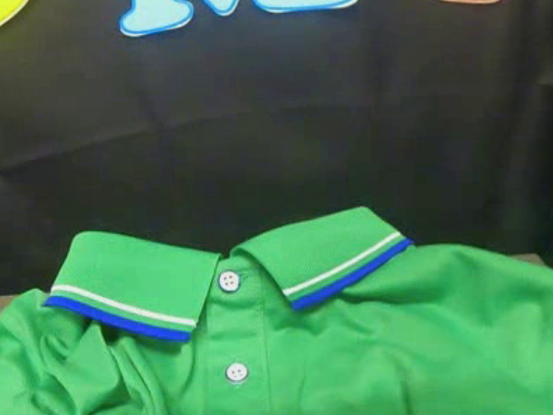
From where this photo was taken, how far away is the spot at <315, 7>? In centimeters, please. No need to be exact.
65 cm
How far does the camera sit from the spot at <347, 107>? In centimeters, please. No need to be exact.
73 cm
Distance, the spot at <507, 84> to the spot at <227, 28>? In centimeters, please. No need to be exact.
50 cm
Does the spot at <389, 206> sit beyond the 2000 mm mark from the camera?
nope
